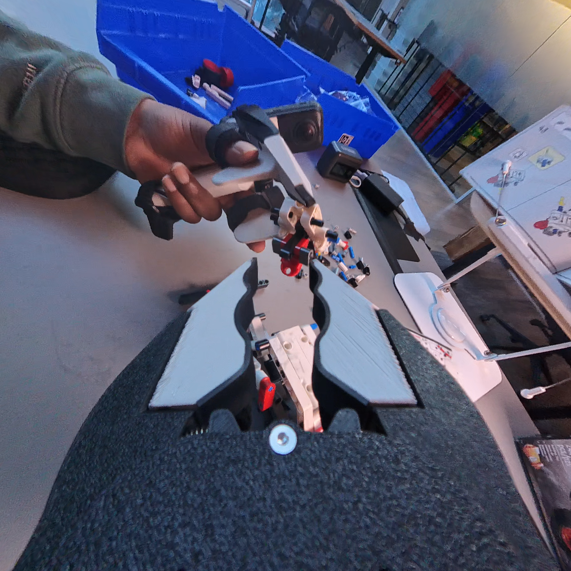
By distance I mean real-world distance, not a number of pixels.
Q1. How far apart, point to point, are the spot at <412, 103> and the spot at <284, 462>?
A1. 230.8 in

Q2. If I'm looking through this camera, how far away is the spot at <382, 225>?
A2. 20.8 in

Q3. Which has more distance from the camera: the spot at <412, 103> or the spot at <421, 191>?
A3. the spot at <412, 103>

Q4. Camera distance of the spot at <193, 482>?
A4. 1.8 in

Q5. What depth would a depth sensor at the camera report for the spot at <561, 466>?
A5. 12.2 in

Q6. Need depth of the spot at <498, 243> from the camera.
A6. 13.3 in

